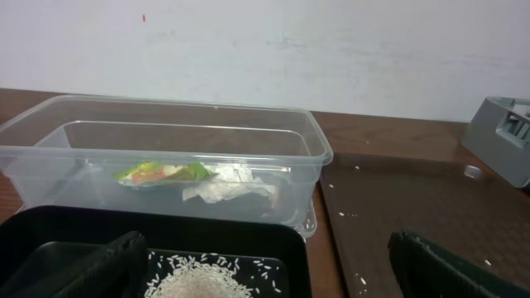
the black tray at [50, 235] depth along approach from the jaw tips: 13 cm
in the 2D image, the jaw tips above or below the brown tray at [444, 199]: below
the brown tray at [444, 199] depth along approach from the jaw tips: 25 cm
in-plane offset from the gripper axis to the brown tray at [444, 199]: right by 26 cm, down by 17 cm
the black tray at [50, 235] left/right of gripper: left
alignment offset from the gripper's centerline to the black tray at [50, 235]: left by 22 cm, down by 12 cm
